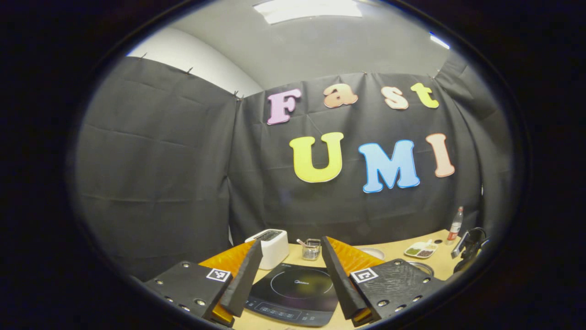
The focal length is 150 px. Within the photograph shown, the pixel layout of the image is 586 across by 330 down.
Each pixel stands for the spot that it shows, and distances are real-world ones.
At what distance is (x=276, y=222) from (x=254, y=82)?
2.912 m

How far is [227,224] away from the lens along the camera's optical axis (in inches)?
37.76

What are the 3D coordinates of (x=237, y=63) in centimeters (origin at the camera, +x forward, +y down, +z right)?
(194.3, -225.3, -105.8)

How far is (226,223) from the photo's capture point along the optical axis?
957 mm

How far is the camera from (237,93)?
57.57 inches

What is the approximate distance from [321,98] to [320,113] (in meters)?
0.177

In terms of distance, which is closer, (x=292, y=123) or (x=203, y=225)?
(x=203, y=225)

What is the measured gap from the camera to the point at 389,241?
0.658 metres

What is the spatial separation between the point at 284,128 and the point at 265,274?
103.2 centimetres

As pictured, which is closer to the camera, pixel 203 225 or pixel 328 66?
pixel 203 225

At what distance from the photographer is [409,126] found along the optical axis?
715 mm

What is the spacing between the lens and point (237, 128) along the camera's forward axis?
3.933 ft

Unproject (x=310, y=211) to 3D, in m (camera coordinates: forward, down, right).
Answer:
(0.872, 0.309, 0.109)

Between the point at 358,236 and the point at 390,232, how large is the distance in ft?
0.704

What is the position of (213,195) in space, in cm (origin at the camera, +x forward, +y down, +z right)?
(93.4, 22.3, -57.6)

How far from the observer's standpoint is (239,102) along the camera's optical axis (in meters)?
1.345

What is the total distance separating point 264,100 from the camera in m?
1.216

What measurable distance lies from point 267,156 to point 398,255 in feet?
3.541

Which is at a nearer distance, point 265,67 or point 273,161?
point 273,161

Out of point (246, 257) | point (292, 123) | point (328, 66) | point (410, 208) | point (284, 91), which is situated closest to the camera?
point (246, 257)

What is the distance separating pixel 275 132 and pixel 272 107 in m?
0.304

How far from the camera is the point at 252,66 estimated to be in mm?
2077

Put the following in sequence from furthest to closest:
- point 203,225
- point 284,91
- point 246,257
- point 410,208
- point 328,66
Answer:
1. point 328,66
2. point 284,91
3. point 203,225
4. point 410,208
5. point 246,257
